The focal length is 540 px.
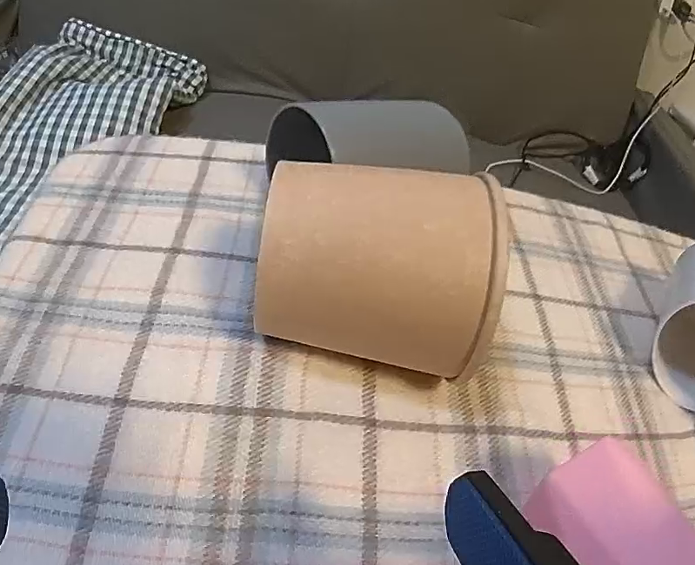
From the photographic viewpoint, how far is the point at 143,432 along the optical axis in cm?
18.3

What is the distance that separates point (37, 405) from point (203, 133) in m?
0.628

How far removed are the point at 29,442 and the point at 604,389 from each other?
10.85 inches

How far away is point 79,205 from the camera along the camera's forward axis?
26.9 cm

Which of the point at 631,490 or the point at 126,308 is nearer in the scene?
the point at 631,490

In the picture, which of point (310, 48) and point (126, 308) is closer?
point (126, 308)

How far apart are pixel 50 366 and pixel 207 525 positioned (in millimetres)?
94

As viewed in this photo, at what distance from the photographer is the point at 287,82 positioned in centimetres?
87.3

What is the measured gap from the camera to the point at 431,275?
18.6 centimetres

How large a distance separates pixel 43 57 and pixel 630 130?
3.440 feet

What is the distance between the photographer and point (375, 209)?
191 millimetres

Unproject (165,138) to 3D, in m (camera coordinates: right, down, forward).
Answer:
(-0.118, -0.098, 0.336)

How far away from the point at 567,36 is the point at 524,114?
17.5 cm

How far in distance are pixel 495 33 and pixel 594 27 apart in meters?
0.207

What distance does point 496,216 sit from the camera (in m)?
0.190

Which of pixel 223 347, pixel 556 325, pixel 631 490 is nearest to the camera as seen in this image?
pixel 631 490

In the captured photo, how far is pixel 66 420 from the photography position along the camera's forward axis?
0.178m

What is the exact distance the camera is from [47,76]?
64.3 centimetres

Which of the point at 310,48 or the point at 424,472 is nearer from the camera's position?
the point at 424,472

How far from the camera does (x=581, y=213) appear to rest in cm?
39.7

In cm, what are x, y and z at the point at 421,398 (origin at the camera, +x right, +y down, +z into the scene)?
(3.3, 4.9, 22.9)

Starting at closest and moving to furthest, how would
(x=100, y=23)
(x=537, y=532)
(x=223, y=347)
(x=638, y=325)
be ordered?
(x=537, y=532) < (x=223, y=347) < (x=638, y=325) < (x=100, y=23)

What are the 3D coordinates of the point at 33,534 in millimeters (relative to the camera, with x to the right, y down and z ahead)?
(-102, 85, 142)
